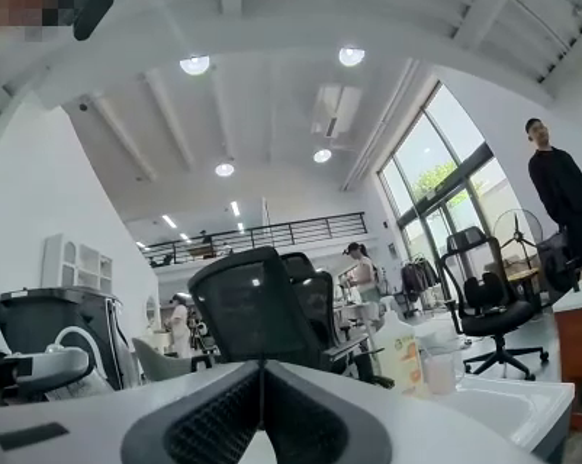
(1) How far off is pixel x=248, y=83 from whoever took this picture?
Solution: 4.34m
(2) From the camera's point of view, is pixel x=389, y=96 more than 6m away?
Solution: no
(3) Does pixel x=460, y=248 lie farther from the camera than pixel x=304, y=155?
Solution: no
(4) how far away is pixel x=304, y=155 from pixel x=151, y=180
Solution: 4.56m
